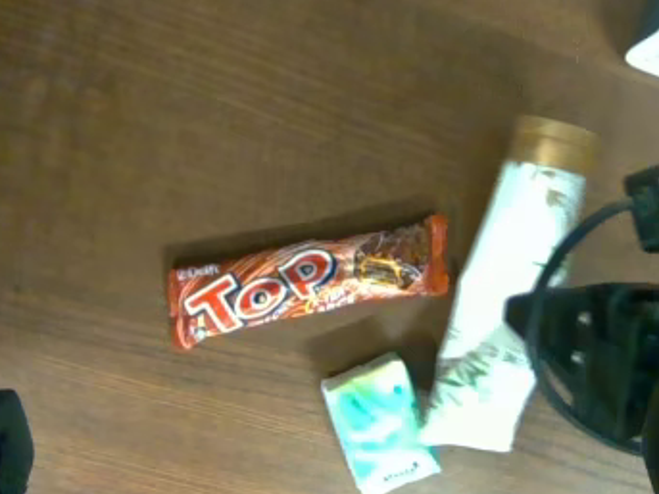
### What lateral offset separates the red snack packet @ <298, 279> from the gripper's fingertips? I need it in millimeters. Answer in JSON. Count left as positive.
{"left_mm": 27}

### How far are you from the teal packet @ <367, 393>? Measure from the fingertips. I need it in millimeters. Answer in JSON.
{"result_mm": 305}

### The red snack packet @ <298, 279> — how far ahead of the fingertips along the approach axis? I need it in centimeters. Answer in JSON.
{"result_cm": 25.2}

